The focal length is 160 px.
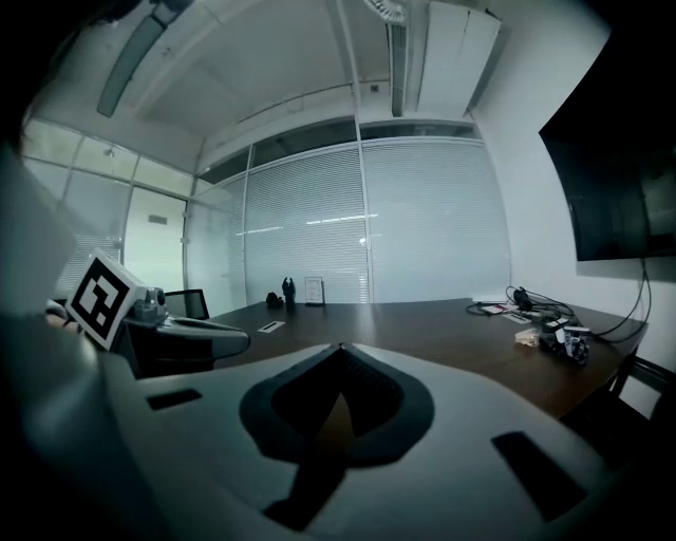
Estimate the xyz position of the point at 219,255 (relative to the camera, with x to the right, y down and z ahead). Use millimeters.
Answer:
(-1480, -151, 1691)

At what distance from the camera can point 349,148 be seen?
4.396 ft

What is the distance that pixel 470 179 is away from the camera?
1090 mm

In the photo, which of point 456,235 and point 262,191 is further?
point 262,191

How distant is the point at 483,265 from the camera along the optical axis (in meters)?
1.08

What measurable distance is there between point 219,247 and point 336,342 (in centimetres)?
189.4

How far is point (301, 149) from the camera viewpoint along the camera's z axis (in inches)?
60.37

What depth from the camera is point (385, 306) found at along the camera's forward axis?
45.33 inches

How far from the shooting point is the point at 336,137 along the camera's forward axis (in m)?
1.45

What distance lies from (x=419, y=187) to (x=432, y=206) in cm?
19.9

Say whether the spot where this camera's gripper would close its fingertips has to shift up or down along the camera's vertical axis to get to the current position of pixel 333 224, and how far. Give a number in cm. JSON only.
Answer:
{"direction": "up", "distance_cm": 43.2}

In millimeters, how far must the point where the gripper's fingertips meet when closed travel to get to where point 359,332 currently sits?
693

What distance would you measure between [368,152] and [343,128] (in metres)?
0.50

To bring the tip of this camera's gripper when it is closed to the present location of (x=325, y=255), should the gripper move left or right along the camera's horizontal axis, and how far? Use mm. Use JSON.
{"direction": "left", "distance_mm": 114}

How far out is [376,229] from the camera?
1292 millimetres

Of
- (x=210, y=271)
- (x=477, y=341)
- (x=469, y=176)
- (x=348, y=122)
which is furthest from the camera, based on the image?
(x=210, y=271)

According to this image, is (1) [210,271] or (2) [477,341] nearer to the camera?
(2) [477,341]

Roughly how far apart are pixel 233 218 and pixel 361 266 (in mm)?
1570

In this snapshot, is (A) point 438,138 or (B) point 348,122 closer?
(A) point 438,138

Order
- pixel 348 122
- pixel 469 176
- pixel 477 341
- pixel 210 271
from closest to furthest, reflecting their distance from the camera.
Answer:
pixel 477 341
pixel 469 176
pixel 348 122
pixel 210 271

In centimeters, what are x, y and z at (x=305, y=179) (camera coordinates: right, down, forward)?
(-33.4, -87.3, 144.3)

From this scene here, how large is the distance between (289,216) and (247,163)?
1041mm

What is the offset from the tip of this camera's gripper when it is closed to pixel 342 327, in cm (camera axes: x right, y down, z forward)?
(2.4, 26.4, 71.3)

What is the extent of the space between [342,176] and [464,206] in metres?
1.11

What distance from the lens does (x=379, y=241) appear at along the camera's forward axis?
4.224 feet

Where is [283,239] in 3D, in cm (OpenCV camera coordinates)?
(-54.4, -27.4, 149.1)

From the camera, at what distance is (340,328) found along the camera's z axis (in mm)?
812
